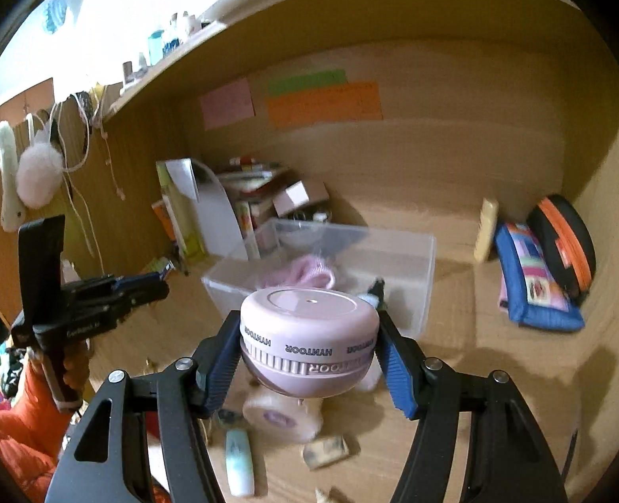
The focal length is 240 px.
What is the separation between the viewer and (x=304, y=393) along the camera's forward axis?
8.1 cm

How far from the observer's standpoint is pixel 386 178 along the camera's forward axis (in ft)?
1.259

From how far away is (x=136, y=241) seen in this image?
440mm

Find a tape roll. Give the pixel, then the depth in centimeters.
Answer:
(279, 418), 16.5 centimeters

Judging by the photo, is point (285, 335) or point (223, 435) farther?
point (223, 435)

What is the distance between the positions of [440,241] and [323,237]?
0.214 meters

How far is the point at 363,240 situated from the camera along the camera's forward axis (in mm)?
336

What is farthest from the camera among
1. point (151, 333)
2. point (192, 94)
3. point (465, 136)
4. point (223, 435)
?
point (192, 94)

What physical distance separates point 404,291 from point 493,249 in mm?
202

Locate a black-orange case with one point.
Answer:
(564, 245)

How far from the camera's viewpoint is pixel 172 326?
33.2 centimetres

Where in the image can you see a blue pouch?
[535,285]

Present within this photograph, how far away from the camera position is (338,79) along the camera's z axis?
318 mm

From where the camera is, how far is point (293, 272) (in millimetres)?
351

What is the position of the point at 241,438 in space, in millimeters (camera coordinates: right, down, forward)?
(-63, 174, 172)

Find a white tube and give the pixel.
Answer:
[239, 463]

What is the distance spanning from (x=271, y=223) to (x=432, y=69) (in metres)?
0.356

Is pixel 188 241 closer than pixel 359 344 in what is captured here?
No

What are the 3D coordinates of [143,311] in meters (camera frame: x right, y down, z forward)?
(-0.309, 0.111, 0.369)

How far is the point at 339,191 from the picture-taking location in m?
0.437

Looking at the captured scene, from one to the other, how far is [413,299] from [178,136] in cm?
61.2
